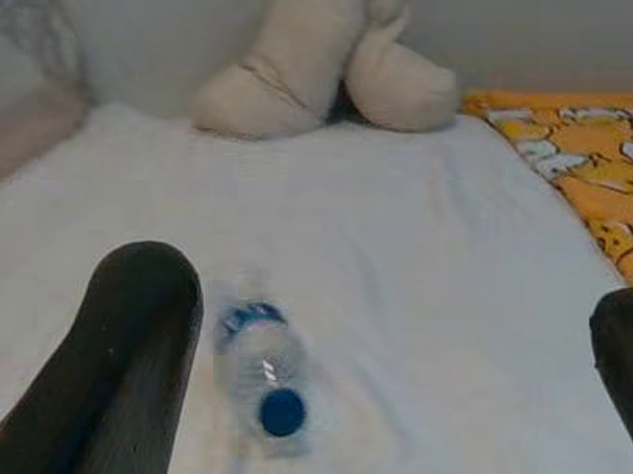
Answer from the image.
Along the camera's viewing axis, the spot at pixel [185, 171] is ninety-three centimetres out.
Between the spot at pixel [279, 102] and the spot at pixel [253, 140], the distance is eight centimetres.
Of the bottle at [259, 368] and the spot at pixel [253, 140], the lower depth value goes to the bottle at [259, 368].
